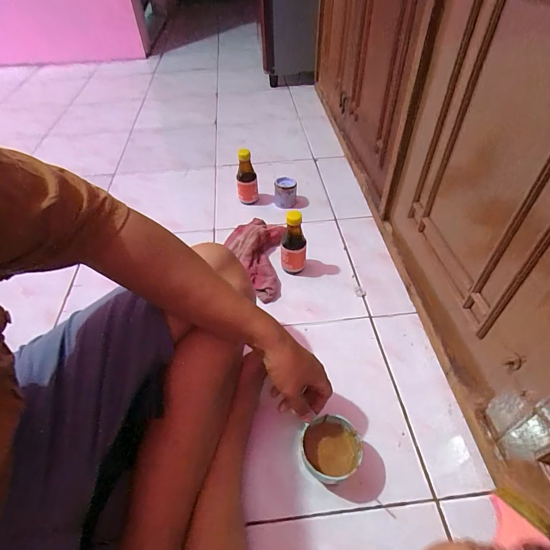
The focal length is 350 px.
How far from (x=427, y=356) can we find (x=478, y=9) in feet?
1.68

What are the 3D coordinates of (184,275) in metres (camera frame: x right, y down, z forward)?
(-0.102, 0.000, 0.393)

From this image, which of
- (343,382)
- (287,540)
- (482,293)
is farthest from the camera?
(343,382)

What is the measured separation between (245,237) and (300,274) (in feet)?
0.49

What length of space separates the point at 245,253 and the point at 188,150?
2.504ft

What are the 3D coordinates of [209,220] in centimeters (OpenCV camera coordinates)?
(-21.7, -17.8, 115.7)

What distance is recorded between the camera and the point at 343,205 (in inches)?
44.05

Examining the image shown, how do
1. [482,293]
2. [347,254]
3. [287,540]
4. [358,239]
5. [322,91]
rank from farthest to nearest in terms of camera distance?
[322,91] > [358,239] > [347,254] > [482,293] > [287,540]

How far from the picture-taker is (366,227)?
0.89 meters

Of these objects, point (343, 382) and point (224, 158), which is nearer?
point (343, 382)

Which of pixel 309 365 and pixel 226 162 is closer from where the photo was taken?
pixel 309 365

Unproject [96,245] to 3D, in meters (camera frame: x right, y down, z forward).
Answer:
(-0.177, -0.030, 0.347)

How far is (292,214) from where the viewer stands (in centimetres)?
67.5

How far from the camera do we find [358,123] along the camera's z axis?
114.1 cm

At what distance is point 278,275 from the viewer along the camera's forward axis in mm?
756

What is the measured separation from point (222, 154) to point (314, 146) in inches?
16.27

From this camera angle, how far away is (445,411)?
549 millimetres

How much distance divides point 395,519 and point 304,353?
245 mm

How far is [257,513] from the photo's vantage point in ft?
1.52

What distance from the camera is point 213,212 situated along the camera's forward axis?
1.15 m

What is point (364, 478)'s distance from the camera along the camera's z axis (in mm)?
488

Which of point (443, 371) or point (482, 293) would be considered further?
point (443, 371)

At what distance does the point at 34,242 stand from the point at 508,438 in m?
0.61
